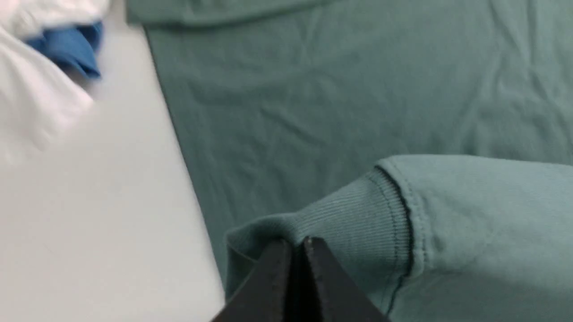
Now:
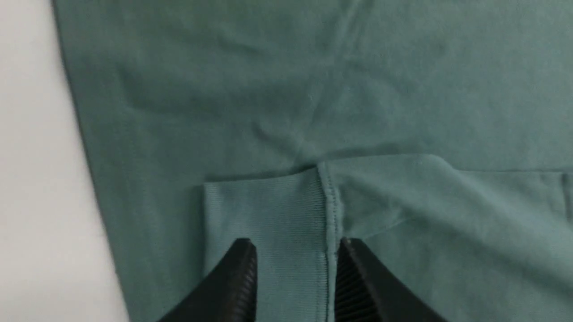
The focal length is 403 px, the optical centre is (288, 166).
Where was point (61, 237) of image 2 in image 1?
[155, 166]
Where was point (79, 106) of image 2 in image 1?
[165, 100]
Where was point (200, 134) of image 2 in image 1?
[230, 109]
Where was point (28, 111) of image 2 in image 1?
[138, 104]
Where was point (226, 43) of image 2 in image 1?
[243, 62]
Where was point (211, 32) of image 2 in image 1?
[235, 57]
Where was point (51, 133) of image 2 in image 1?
[150, 114]
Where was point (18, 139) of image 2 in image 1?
[133, 118]
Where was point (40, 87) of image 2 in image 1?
[145, 92]
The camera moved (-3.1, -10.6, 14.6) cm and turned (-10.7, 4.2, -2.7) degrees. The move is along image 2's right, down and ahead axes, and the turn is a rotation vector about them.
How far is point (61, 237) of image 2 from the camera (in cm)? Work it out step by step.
Same point in image 1: (155, 166)
Lens distortion: small
Without the rotation = (155, 166) rotated by (10.7, -4.2, 2.7) degrees = (120, 81)
Parallax in y = 81 − 237 = -156 px
Pixels from centre = 81 − 166 = -85 px
Depth = (focal length × move down − pixels from centre × move ahead) / parallax = (403 × (-10.6) − (-85) × 14.6) / (-156) = (-4271.8 − (-1241)) / (-156) = -3030.8 / (-156) = 19.4 cm
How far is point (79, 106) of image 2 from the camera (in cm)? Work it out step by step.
Same point in image 1: (165, 100)
Lens distortion: small
Without the rotation = (165, 100) rotated by (10.7, -4.2, 2.7) degrees = (130, 9)
Parallax in y = 9 − 106 = -97 px
Pixels from centre = 9 − 166 = -157 px
Depth = (focal length × move down − pixels from centre × move ahead) / parallax = (403 × (-10.6) − (-157) × 14.6) / (-97) = (-4271.8 − (-2292.2)) / (-97) = -1979.6 / (-97) = 20.4 cm
